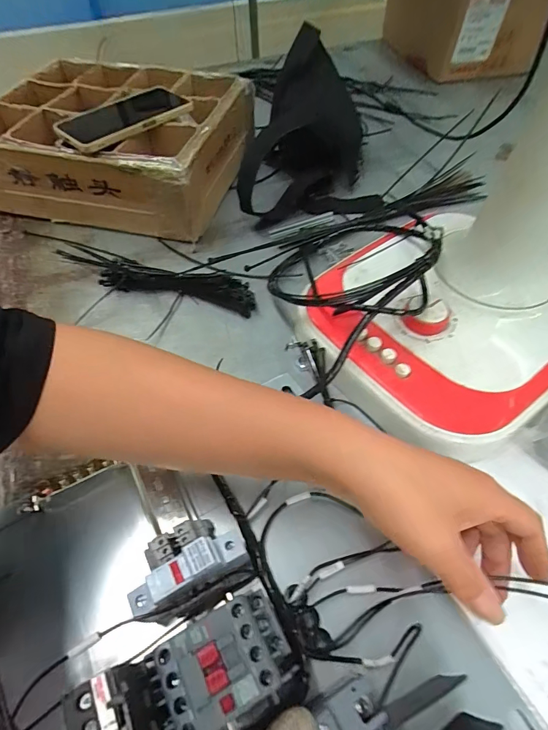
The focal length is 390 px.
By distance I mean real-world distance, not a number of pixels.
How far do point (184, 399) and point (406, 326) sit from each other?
240 millimetres

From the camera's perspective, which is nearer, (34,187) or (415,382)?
(415,382)

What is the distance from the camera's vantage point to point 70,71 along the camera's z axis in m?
0.585

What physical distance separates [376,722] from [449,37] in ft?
3.443

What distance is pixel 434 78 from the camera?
33.13 inches

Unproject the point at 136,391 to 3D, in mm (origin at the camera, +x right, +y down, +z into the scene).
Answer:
(-81, 15, 233)

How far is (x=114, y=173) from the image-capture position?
0.465m

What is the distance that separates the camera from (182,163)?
45.5 cm

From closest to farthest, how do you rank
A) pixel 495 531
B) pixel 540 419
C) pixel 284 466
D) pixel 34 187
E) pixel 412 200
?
pixel 284 466 → pixel 495 531 → pixel 540 419 → pixel 34 187 → pixel 412 200

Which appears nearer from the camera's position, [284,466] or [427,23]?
[284,466]

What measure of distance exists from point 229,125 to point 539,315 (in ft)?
1.566

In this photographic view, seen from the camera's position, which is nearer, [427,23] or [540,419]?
[540,419]

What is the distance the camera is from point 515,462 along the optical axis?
0.344 metres

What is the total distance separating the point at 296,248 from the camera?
0.501m

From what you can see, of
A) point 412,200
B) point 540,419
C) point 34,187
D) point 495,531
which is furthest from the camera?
point 412,200

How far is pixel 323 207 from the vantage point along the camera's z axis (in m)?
0.579

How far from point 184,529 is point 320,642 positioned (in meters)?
0.120

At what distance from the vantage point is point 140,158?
17.98 inches

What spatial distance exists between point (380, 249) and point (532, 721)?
16.17 inches

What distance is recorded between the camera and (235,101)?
574 mm

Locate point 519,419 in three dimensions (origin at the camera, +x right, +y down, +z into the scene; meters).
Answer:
(0.210, 0.047, 0.336)

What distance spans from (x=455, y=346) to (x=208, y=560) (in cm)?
28.2

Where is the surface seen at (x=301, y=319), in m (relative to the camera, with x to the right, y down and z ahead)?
(0.029, -0.047, 0.412)
